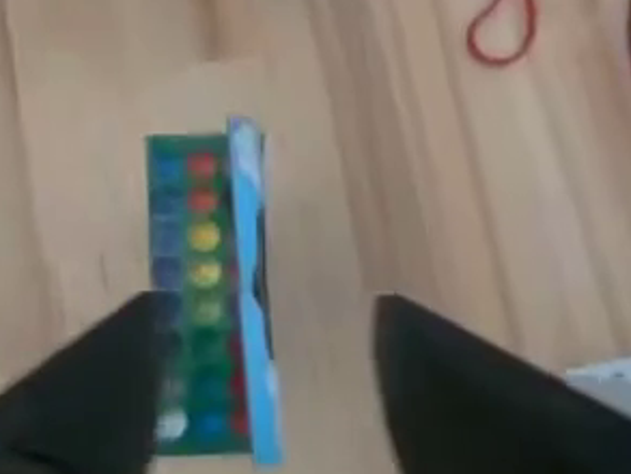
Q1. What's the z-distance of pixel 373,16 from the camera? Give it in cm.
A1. 27.3

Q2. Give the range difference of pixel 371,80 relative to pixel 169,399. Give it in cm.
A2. 12.1

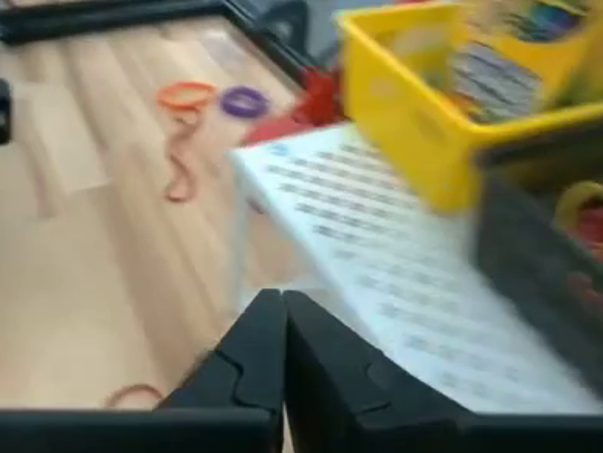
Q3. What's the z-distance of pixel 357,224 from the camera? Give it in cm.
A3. 23.5

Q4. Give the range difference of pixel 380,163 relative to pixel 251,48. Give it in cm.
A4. -38.3

